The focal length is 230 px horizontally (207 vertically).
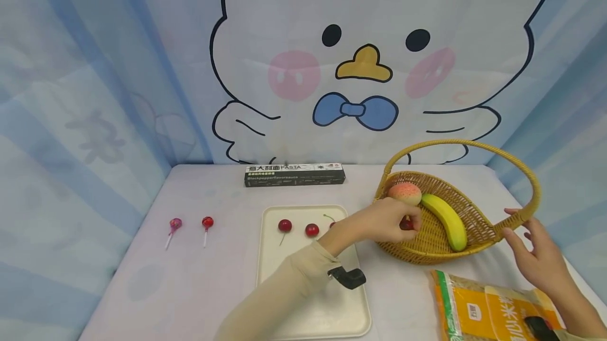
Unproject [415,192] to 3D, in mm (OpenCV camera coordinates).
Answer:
(278, 56, 562)

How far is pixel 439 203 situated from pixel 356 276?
34.9 cm

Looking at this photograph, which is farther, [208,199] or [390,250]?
[208,199]

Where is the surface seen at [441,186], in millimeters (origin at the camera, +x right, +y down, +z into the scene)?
(359, 40, 590)

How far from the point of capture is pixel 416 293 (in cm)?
47.2

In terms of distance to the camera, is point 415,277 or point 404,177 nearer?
point 415,277

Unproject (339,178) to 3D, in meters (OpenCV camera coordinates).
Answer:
(0.108, 0.018, 0.654)

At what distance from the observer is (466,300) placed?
430 mm

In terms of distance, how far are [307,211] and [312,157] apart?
203 millimetres

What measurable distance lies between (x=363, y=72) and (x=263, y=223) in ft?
1.498

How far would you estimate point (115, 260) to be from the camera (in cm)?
47.8

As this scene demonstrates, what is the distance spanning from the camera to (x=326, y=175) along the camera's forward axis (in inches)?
25.59

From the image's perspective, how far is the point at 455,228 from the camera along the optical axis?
525 mm

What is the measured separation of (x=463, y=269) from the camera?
49.6 centimetres

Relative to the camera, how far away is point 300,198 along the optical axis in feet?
2.082

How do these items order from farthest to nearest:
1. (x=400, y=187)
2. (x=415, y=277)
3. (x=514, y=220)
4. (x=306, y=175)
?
(x=306, y=175), (x=400, y=187), (x=415, y=277), (x=514, y=220)

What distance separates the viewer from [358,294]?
0.461 meters

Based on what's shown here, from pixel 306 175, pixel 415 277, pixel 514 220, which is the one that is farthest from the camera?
pixel 306 175

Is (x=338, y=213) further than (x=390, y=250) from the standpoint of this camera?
Yes

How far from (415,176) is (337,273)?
0.385m

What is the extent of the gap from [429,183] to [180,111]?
2.222ft

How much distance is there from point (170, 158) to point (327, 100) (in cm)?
50.2

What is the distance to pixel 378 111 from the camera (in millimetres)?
575
